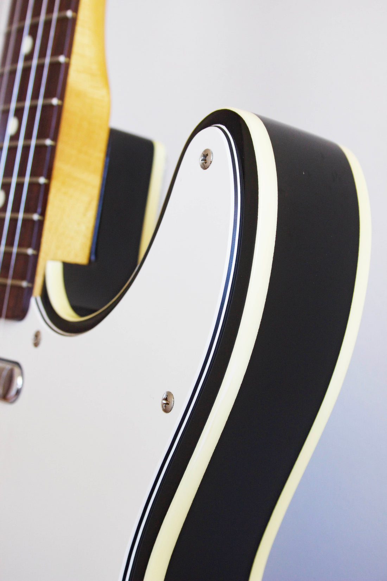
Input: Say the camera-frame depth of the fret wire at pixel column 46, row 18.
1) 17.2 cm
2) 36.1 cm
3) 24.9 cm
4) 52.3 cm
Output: 2) 36.1 cm
